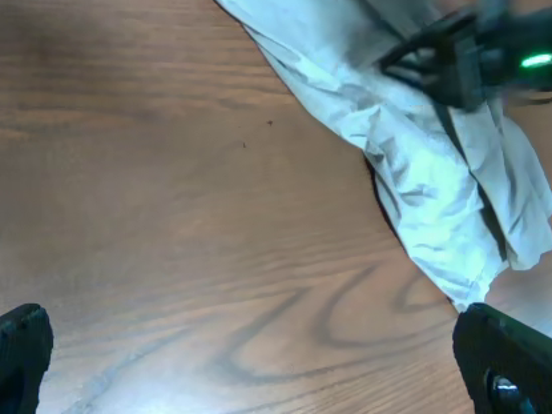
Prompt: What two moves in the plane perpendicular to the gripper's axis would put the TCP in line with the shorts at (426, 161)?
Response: right by 17.8 centimetres; down by 11.5 centimetres

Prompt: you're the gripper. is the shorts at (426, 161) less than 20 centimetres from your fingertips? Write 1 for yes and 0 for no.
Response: 0

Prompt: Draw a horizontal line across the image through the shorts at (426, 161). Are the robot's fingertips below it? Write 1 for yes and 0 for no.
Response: 1

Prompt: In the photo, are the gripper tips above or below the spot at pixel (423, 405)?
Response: above

